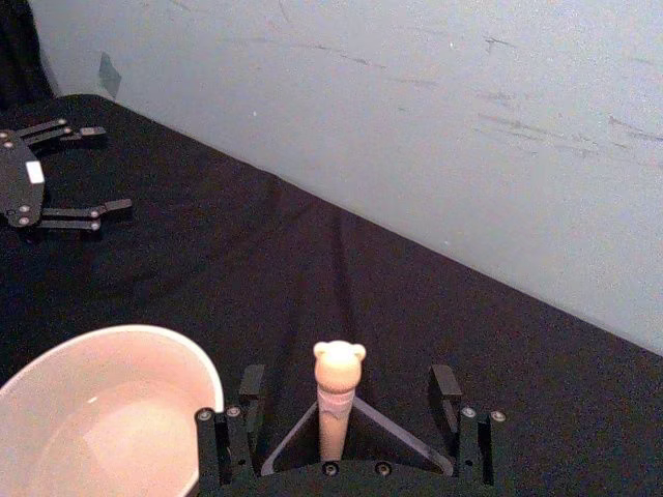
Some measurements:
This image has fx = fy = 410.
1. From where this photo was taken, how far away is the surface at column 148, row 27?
I'd estimate 55.8 cm.
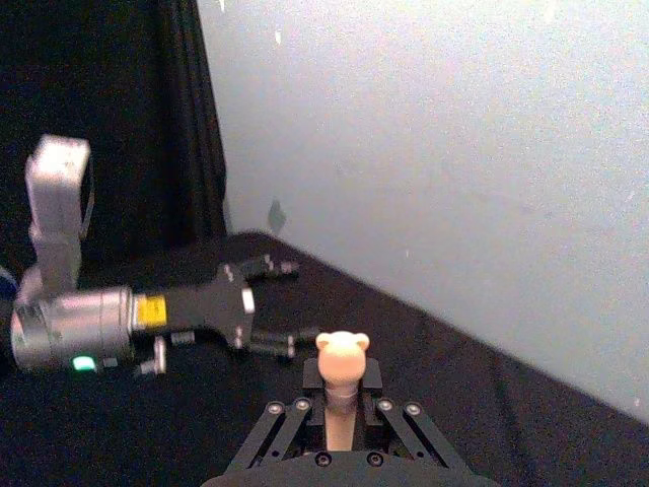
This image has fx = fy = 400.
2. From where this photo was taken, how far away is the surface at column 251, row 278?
I'd estimate 36.7 cm.
